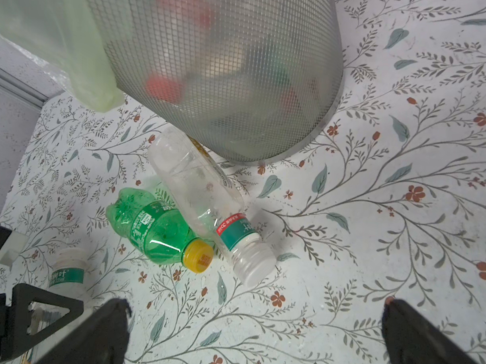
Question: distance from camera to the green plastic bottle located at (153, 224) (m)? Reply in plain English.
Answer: I'd estimate 0.300 meters.

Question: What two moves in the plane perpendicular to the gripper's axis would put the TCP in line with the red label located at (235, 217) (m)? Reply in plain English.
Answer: Aligning the claw with the red label located at (235, 217) in the tool frame takes 0.021 meters to the left and 0.084 meters down.

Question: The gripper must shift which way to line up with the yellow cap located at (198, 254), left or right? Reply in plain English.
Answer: Left.

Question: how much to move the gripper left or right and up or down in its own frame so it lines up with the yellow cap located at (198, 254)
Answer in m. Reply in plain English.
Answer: Aligning the claw with the yellow cap located at (198, 254) in the gripper's own frame takes 0.060 meters to the left and 0.120 meters down.

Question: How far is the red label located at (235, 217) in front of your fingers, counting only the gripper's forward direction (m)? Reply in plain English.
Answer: 0.161 meters or so.

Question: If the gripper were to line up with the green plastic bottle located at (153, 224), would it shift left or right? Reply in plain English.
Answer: Looks like left.

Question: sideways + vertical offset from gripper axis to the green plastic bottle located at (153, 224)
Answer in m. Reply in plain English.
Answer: It's 0.115 meters to the left and 0.105 meters down.

